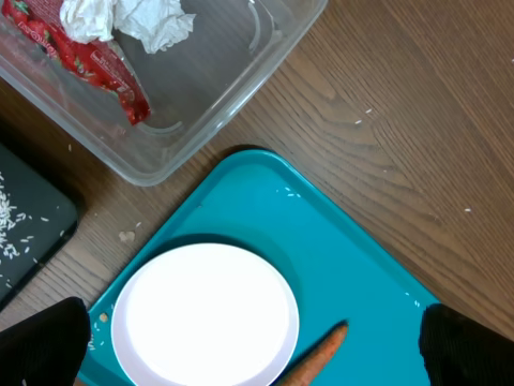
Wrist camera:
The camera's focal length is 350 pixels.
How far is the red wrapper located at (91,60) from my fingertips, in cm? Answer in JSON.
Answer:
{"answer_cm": 25.8}
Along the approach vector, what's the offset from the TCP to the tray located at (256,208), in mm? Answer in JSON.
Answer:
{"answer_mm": 237}
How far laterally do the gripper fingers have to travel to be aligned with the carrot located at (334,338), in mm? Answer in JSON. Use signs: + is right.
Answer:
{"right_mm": 86}
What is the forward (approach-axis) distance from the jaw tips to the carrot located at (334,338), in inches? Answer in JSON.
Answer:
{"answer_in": 8.0}
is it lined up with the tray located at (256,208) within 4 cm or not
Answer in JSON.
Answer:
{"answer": false}
